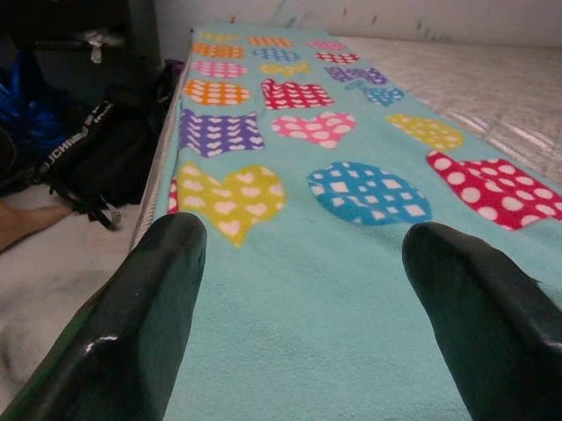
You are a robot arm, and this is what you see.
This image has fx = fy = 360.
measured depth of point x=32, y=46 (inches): 36
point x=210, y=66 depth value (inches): 31
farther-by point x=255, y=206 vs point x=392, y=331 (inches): 4
